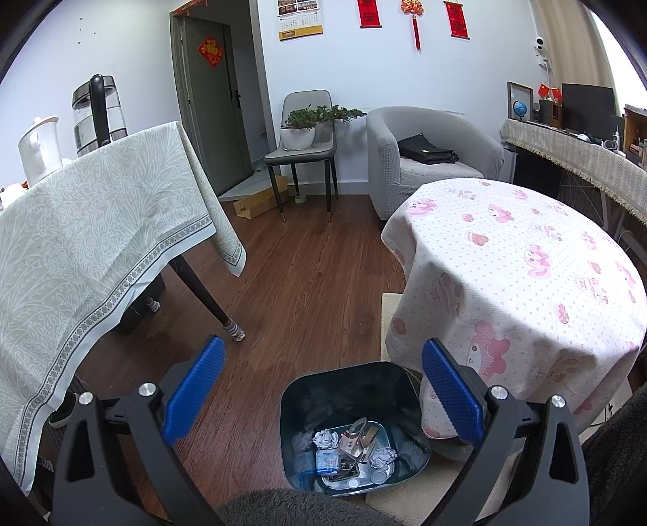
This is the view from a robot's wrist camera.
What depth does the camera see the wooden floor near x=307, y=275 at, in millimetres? 1088
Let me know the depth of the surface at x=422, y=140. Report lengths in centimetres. 130.8
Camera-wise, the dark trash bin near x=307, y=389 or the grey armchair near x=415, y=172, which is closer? dark trash bin
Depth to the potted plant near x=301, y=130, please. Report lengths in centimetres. 128.2
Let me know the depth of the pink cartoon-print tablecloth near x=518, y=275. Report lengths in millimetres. 205
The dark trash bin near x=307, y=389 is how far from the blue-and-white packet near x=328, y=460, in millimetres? 236
